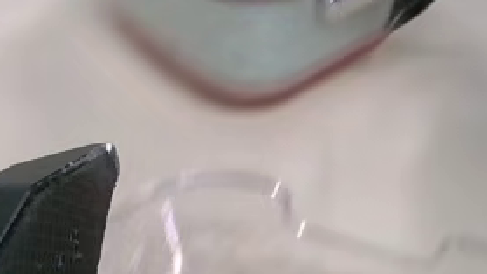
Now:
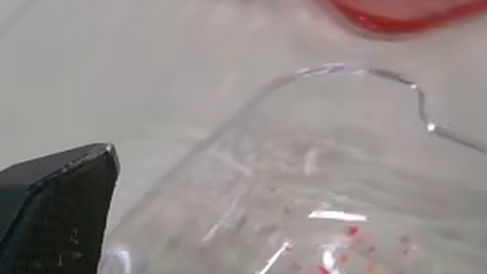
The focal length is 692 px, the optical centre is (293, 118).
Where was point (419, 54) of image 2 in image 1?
[280, 123]
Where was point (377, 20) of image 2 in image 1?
[233, 93]
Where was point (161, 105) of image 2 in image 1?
hidden
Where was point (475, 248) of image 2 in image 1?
out of view
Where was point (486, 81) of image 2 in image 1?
[350, 145]
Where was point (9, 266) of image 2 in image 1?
on the gripper
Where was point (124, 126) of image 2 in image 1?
out of view
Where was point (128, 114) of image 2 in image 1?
out of view
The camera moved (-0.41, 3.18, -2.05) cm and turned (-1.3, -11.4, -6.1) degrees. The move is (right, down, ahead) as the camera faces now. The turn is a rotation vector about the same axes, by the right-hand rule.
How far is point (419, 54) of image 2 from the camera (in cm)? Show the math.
Same point in image 1: (280, 123)
Lens distortion: small
Without the rotation = (280, 123) rotated by (1.3, 11.4, 6.1) degrees = (419, 113)
Disparity in y = 113 - 54 = 59 px
Pixels from centre = 113 - 118 = -5 px
Depth = (focal length · move down - pixels from centre · move ahead) / disparity = (692 · 3.18 - (-5) · (-2.05)) / 59 = (2200.56 - 10.25) / 59 = 2190.31 / 59 = 37.1 cm
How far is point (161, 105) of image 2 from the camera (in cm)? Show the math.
Same point in image 1: hidden, so can't triangulate
Depth ≈ 34.0 cm
